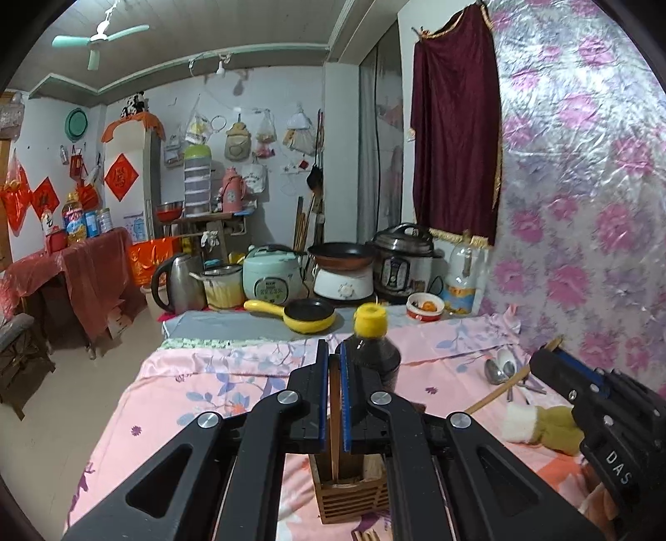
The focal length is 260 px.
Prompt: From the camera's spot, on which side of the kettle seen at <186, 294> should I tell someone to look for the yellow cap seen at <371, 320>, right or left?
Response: right

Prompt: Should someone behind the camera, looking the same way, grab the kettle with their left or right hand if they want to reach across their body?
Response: right

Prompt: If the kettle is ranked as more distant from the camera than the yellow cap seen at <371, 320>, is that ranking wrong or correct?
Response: correct

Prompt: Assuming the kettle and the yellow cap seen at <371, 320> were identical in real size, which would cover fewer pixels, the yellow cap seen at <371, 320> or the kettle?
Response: the kettle

